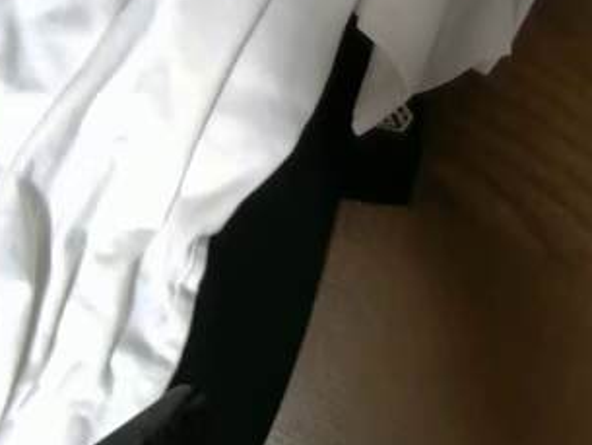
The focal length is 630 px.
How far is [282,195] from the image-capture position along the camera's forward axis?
0.24 meters

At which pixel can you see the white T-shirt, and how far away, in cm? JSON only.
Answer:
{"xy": [18, 136], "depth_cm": 22.3}

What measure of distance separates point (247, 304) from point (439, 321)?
76 millimetres

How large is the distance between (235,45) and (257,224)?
64 mm

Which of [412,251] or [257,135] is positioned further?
[412,251]

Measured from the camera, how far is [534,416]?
0.823 ft

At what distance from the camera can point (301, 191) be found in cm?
23.9

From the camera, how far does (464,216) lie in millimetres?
251

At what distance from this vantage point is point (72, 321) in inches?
9.43

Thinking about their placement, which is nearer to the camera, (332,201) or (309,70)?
(309,70)

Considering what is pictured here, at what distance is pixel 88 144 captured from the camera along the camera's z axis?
0.740ft

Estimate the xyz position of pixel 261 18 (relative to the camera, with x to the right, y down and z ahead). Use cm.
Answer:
(-1.1, -7.0, 22.1)

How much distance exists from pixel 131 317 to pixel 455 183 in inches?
5.23

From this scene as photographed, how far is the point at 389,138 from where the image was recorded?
239mm

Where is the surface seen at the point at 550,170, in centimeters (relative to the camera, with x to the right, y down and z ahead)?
(10.6, -2.2, 24.9)

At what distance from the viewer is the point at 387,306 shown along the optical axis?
25.2cm
